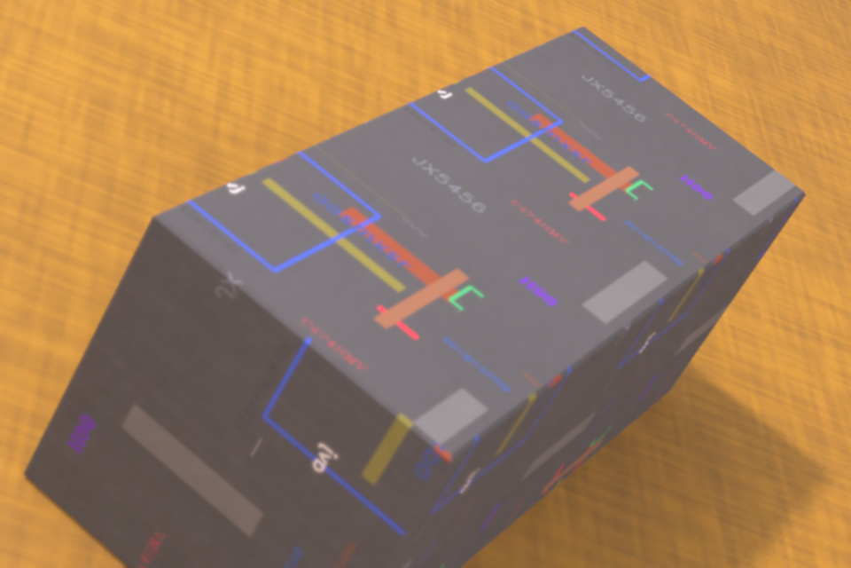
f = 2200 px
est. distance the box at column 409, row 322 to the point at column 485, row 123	9.5 cm
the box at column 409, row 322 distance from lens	43.4 cm
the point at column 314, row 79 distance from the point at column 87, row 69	8.1 cm
